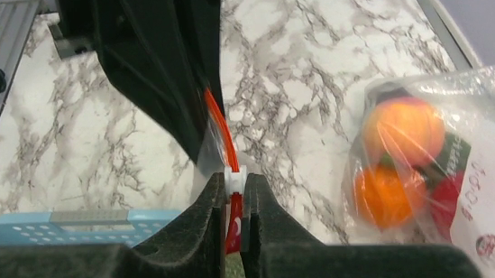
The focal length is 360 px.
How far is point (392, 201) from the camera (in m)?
0.354
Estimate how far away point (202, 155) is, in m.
0.166
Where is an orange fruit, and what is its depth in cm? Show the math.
Location: (386, 199)
Opposite edges: (353, 197), (425, 197)
Size in the image = 425 − 353 = 72 px
True size ≈ 7.5 cm
Depth = focal length × true size ÷ size in the image = 360 × 7.5 ÷ 72 = 37.5 cm
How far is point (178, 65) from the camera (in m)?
0.149
